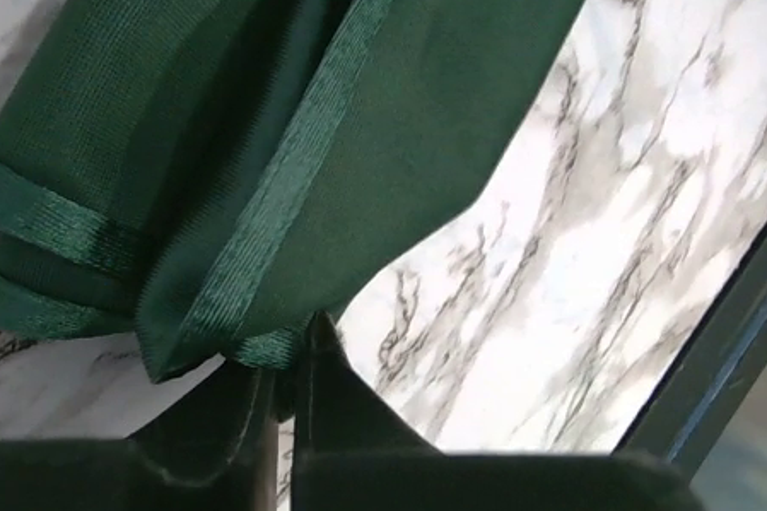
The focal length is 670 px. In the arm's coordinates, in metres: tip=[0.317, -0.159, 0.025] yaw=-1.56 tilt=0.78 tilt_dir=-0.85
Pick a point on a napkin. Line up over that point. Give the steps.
Napkin: pixel (337, 46)
Spot straight below the gripper: (272, 310)
Offset right in the picture ~ 0.001 m
Offset up in the picture ~ 0.061 m
Picture right, in the arm's axes = (cos(yaw), sin(yaw)) = (cos(-1.56), sin(-1.56)) = (0.011, -1.000)
Picture up, in the arm's axes = (-sin(yaw), cos(yaw)) = (1.000, 0.011)
Move = offset right * picture right + offset up * picture up = 0.001 * (0.011, -1.000) + 0.061 * (1.000, 0.011) = (0.061, 0.000) m
New position = tip + move = (0.317, -0.159) + (0.061, 0.000) = (0.378, -0.159) m
Length of the move = sqrt(0.061**2 + 0.000**2) = 0.061 m
Already lined up (within 0.02 m)? 0.061 >= 0.02, so no
